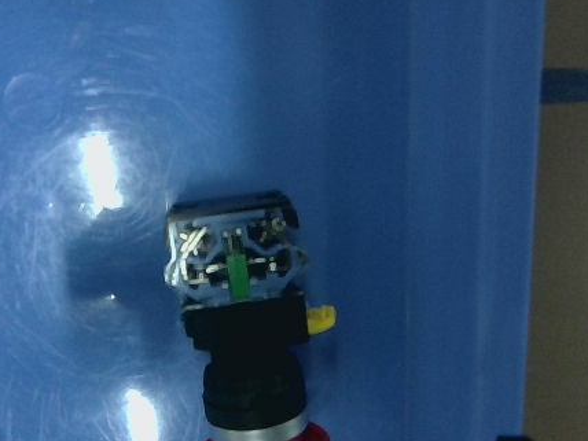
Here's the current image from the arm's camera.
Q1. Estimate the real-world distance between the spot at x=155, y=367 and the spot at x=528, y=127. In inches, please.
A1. Around 5.0 inches.

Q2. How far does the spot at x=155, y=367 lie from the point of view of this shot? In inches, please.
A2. Approximately 7.7 inches.

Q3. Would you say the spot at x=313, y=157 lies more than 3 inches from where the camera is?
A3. Yep

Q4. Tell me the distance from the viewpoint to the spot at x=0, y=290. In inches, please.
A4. It's about 7.2 inches away.

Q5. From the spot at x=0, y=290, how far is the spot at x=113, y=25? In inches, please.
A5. ~3.3 inches

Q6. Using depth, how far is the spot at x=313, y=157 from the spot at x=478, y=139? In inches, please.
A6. Just about 1.8 inches.

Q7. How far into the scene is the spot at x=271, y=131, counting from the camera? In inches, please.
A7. 7.3 inches from the camera.

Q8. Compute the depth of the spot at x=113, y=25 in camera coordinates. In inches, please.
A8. I'd say 6.8 inches.

